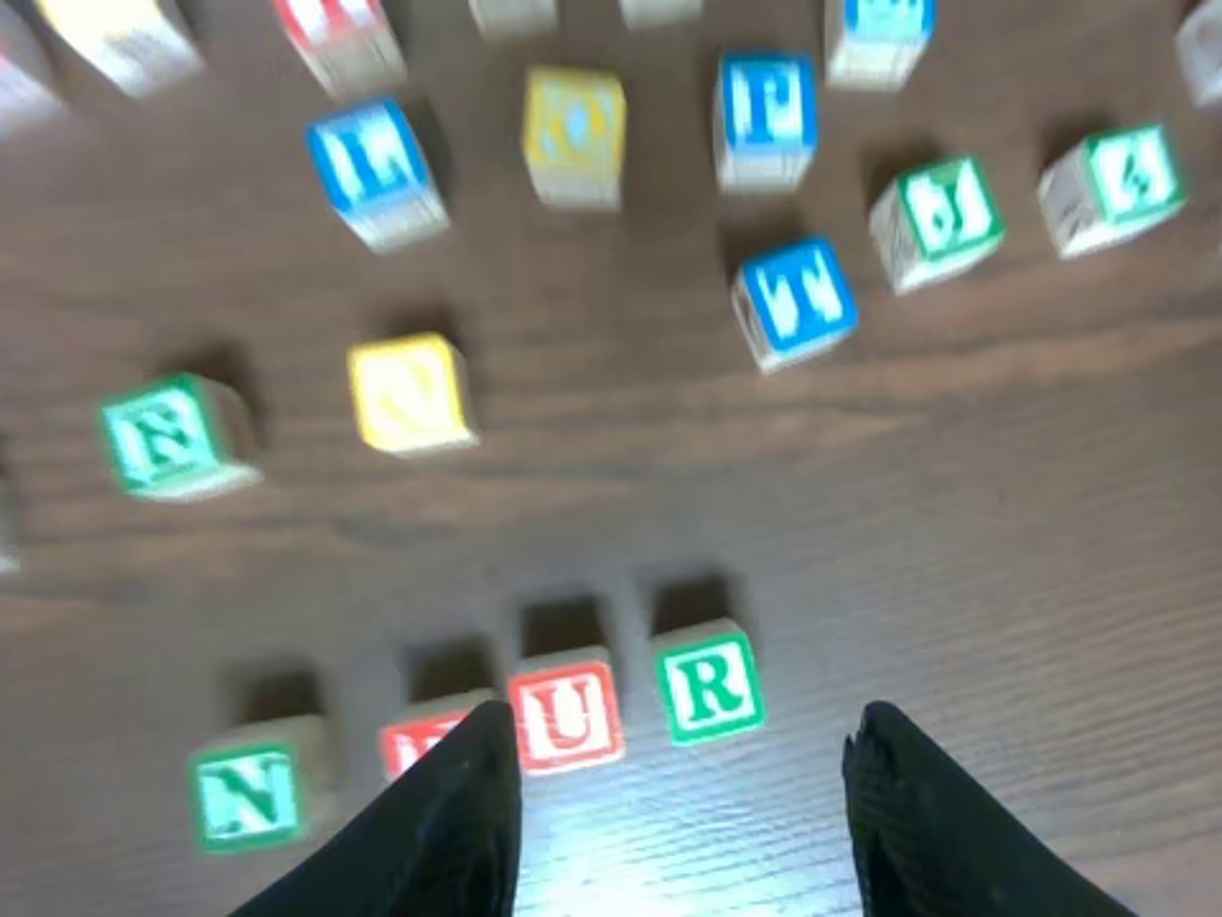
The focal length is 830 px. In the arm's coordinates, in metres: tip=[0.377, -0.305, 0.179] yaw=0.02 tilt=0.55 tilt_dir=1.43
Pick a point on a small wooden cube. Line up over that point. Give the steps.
Small wooden cube: pixel (182, 444)
Where the gripper would land: (620, 604)
Error right in the image: about -0.135 m
Error up in the image: about 0.050 m
Image right, in the arm's axes = (cos(yaw), sin(yaw)) = (cos(0.02), sin(0.02)) = (1.000, 0.020)
Image up, in the arm's axes = (-sin(yaw), cos(yaw)) = (-0.020, 1.000)
Move = error right * image right + error up * image up = -0.135 * (1.000, 0.020) + 0.050 * (-0.020, 1.000) = (-0.136, 0.047) m
Goal = tip + move = (0.377, -0.305) + (-0.136, 0.047) = (0.241, -0.258) m
Distance to move = sqrt((-0.136)^2 + 0.047^2) = 0.144 m
Lined up before moving (within 0.02 m)? 0.144 >= 0.02, so no
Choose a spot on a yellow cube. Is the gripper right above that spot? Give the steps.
Yellow cube: pixel (403, 370)
Where the gripper would land: (620, 604)
Error right in the image: about -0.070 m
Error up in the image: about 0.073 m
Image right, in the arm's axes = (cos(yaw), sin(yaw)) = (cos(0.02), sin(0.02)) = (1.000, 0.020)
Image up, in the arm's axes = (-sin(yaw), cos(yaw)) = (-0.020, 1.000)
Move = error right * image right + error up * image up = -0.070 * (1.000, 0.020) + 0.073 * (-0.020, 1.000) = (-0.071, 0.072) m
Goal = tip + move = (0.377, -0.305) + (-0.071, 0.072) = (0.306, -0.233) m
Distance to move = sqrt((-0.071)^2 + 0.072^2) = 0.101 m
Lined up (within 0.02 m)? 0.101 >= 0.02, so no
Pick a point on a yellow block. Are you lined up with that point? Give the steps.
Yellow block: pixel (574, 98)
Where the gripper would land: (620, 604)
Error right in the image: about -0.020 m
Error up in the image: about 0.163 m
Image right, in the arm's axes = (cos(yaw), sin(yaw)) = (cos(0.02), sin(0.02)) = (1.000, 0.020)
Image up, in the arm's axes = (-sin(yaw), cos(yaw)) = (-0.020, 1.000)
Move = error right * image right + error up * image up = -0.020 * (1.000, 0.020) + 0.163 * (-0.020, 1.000) = (-0.023, 0.163) m
Goal = tip + move = (0.377, -0.305) + (-0.023, 0.163) = (0.354, -0.142) m
Distance to move = sqrt((-0.023)^2 + 0.163^2) = 0.165 m
Lined up (within 0.02 m)? 0.165 >= 0.02, so no
